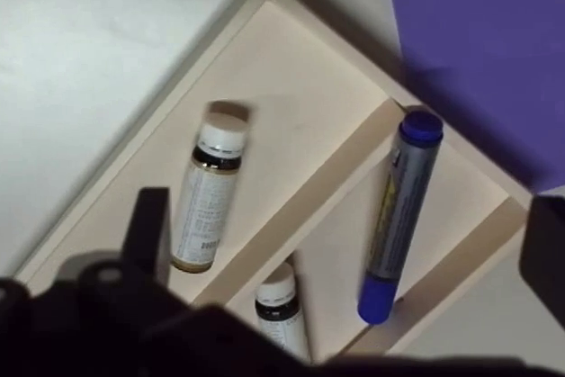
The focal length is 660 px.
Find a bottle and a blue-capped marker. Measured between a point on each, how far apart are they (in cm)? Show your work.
Bottle: at (213, 166), depth ≈ 30.3 cm
Blue-capped marker: at (422, 126), depth ≈ 29.9 cm
Offset across the image ≈ 9.6 cm
Depth offset = 30.3 − 29.9 = 0.4 cm
Distance = √(offset across the image² + depth offset²) = √(9.6² + 0.4²) = 9.6 cm
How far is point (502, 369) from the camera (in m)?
0.096
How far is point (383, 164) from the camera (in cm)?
32.9
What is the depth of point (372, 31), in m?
0.304
